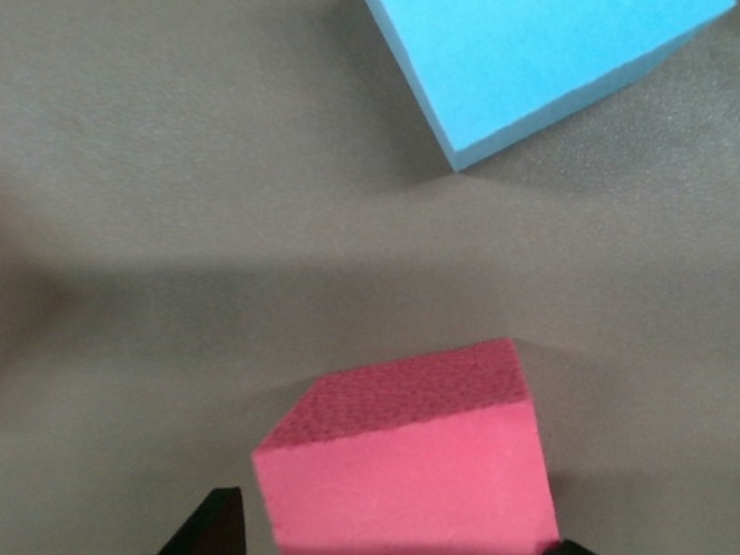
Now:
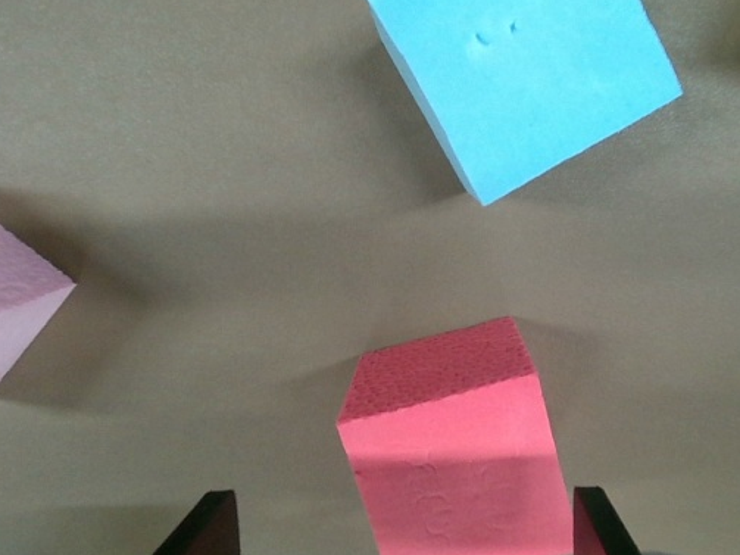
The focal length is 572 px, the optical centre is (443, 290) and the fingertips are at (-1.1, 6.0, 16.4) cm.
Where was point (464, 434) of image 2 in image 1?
[427, 481]
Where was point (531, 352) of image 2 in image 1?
[529, 378]
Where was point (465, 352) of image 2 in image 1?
[444, 374]
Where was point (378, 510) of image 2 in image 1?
out of view
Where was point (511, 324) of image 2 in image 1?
[508, 346]
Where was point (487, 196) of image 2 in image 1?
[460, 138]
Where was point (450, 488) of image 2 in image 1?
out of view
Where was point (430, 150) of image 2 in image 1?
[409, 118]
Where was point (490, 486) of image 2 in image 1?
out of view
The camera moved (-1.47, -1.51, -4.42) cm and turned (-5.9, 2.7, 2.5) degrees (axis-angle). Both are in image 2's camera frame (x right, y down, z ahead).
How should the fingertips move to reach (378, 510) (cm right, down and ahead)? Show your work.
Match in image 1: out of view, so can't triangulate
Estimated depth: about 17.1 cm
Right of the camera = (x - centre x) * depth / focal length = (378 - 443) * 17.1 / 572 = -1.9 cm
Down from the camera = (y - centre y) * depth / focal length = (510 - 290) * 17.1 / 572 = 6.6 cm
Offset = (right, down, depth) - fingertips = (-1.9, 6.6, 17.1) - (-1.1, 6.0, 16.4) = (-0.8, 0.6, 0.7) cm
Would closing now pinch that exact spot? maybe
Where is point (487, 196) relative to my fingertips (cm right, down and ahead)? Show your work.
Match in image 1: (460, 138)
Lens distortion: small
Without the rotation = (460, 138) rotated by (5.9, -2.7, -2.5) degrees = (425, 73)
Shift in y = 73 - 196 = -123 px
Pixels from centre = 73 - 290 = -217 px
Depth = (focal length * move down - pixels from centre * move ahead) / shift = (572 * (-1.51) - (-217) * (-4.42)) / (-123) = (-863.72 - 959.14) / (-123) = -1822.86 / (-123) = 14.8 cm
Right of the camera = (x - centre x) * depth / focal length = (487 - 443) * 14.8 / 572 = 1.1 cm
Down from the camera = (y - centre y) * depth / focal length = (196 - 290) * 14.8 / 572 = -2.4 cm
Offset = (right, down, depth) - fingertips = (1.1, -2.4, 14.8) - (-1.1, 6.0, 16.4) = (2.2, -8.4, -1.6) cm
Would closing now pinch that exact spot? no
